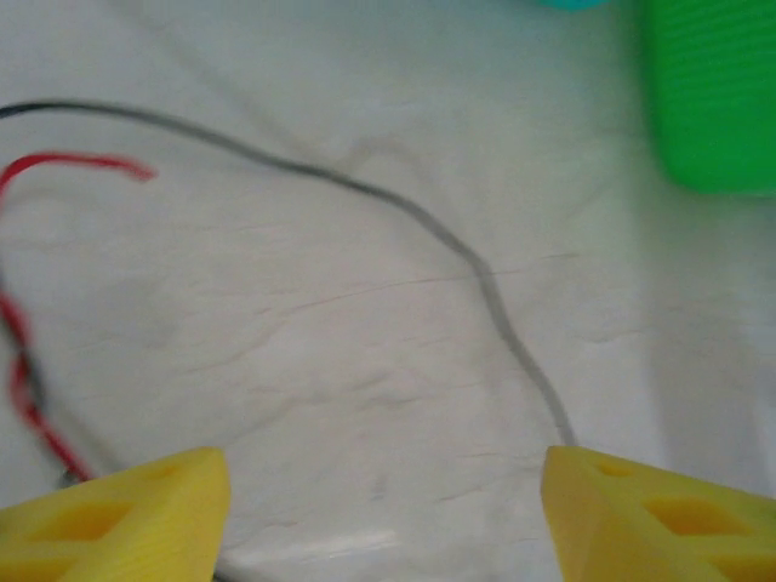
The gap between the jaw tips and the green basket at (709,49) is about 29.1 centimetres.
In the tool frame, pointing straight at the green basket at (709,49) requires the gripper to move up.
